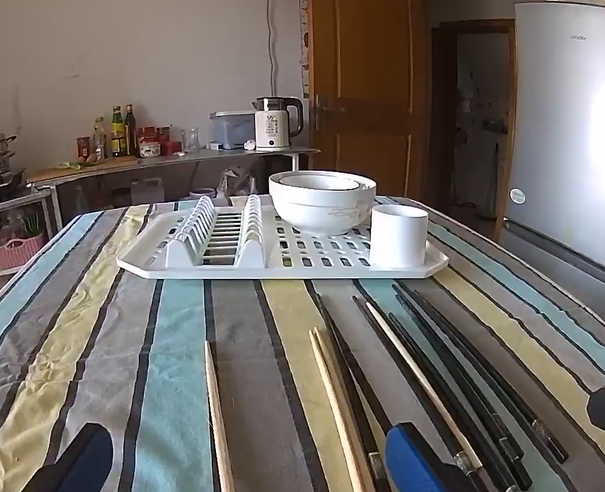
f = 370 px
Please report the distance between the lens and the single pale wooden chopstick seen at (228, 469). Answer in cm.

16.4 cm

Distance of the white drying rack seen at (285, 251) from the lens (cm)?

46.2 cm

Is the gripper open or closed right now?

The gripper is open, with its two blue-tipped fingers well apart.

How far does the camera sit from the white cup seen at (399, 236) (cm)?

41.0 cm

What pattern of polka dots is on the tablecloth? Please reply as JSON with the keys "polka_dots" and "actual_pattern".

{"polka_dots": false, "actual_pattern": "stripes"}

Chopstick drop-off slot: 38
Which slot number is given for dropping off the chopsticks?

Slot 38

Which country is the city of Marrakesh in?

Marrakesh is in Morocco.

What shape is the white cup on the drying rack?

The white cup is cylindrical.

